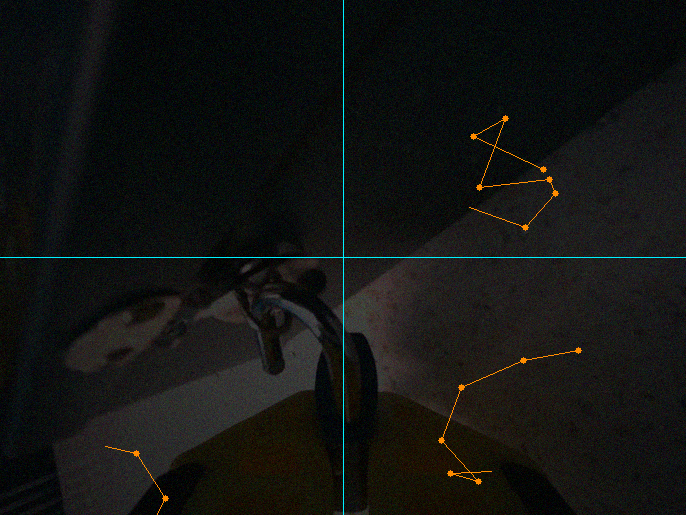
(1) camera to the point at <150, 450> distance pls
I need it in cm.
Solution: 26.2 cm.
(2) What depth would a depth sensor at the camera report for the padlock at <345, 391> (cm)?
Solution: 6.9 cm.
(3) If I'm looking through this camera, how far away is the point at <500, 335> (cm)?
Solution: 8.6 cm.
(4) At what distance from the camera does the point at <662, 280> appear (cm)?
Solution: 6.5 cm.
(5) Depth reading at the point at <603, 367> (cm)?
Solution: 7.3 cm.
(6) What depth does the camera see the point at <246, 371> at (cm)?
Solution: 16.2 cm.
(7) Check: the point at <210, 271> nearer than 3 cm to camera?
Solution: No.
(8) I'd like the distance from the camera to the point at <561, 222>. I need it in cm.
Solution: 7.5 cm.
